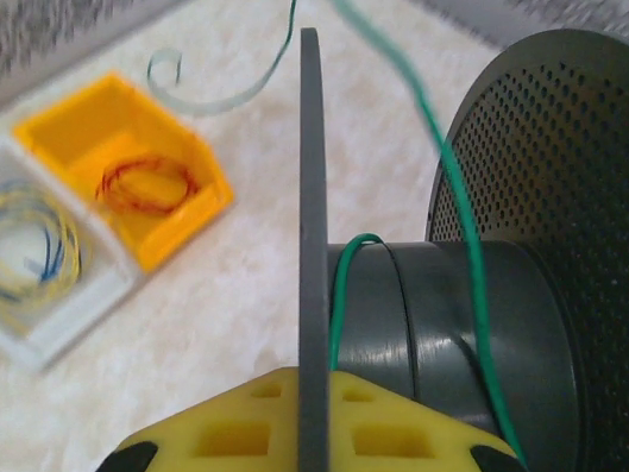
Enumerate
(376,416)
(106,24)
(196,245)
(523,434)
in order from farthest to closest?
1. (106,24)
2. (196,245)
3. (523,434)
4. (376,416)

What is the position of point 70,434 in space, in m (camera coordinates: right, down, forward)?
(-0.204, 0.166, 0.390)

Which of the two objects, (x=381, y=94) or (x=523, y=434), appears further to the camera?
(x=381, y=94)

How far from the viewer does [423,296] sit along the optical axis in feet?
0.405

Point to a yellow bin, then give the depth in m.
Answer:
[194, 215], 0.462 m

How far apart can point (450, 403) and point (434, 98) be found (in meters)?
0.590

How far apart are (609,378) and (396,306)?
1.95 inches

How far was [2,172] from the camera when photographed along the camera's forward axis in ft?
1.426

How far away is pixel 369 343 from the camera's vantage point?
11.3 cm

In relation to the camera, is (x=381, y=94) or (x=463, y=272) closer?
(x=463, y=272)

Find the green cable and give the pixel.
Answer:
[475,251]

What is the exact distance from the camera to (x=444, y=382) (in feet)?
0.368

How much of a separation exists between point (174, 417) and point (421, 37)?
2.389ft

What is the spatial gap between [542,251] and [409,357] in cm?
5.0

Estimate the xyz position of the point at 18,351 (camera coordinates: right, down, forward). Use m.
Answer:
(-0.238, 0.093, 0.373)

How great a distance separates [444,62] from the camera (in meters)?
0.677

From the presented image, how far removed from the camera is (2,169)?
1.420ft

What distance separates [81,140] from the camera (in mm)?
496

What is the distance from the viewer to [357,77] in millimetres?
637

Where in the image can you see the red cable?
[150,183]
